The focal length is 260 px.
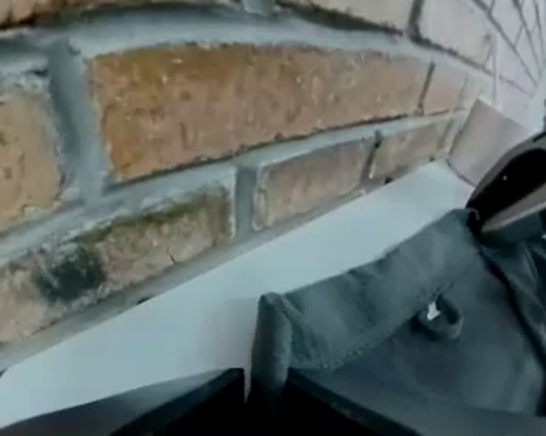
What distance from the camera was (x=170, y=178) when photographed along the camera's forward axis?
10.2 centimetres

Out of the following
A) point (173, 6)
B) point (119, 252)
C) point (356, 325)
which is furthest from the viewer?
point (356, 325)

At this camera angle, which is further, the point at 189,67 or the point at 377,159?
the point at 377,159

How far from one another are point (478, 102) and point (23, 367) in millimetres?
455

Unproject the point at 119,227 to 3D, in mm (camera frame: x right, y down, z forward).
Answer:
(-63, 3, 98)

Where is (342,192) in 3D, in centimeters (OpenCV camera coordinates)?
(5.6, -2.1, 20.8)

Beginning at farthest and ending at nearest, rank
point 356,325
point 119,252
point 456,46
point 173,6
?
1. point 456,46
2. point 356,325
3. point 119,252
4. point 173,6

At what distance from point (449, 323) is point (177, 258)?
0.537ft

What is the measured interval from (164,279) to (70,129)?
0.292 ft

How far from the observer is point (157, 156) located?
0.09 m

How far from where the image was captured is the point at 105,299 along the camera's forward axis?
111 mm

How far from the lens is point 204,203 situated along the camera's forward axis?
12.2 cm

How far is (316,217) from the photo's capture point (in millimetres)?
194

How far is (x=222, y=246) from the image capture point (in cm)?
14.9

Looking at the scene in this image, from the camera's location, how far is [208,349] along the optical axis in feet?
0.37

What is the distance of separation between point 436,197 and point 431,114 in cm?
8.4

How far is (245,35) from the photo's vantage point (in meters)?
0.09

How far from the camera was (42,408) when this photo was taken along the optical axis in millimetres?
73

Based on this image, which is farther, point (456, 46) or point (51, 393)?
point (456, 46)

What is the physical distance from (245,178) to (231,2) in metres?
0.08

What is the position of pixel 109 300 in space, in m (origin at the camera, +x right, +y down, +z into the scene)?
(-0.082, 0.041, 0.113)

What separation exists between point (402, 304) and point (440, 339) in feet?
0.10

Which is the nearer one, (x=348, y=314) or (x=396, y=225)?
(x=348, y=314)
